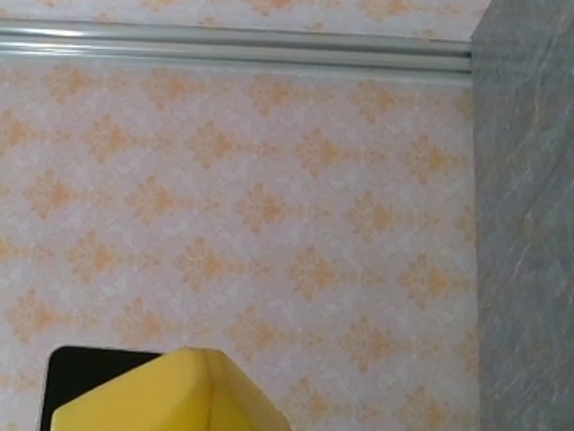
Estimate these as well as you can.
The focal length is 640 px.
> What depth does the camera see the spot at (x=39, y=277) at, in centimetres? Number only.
69.0
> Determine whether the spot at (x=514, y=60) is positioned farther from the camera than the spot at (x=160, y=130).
No
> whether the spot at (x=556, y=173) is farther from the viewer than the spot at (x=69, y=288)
No
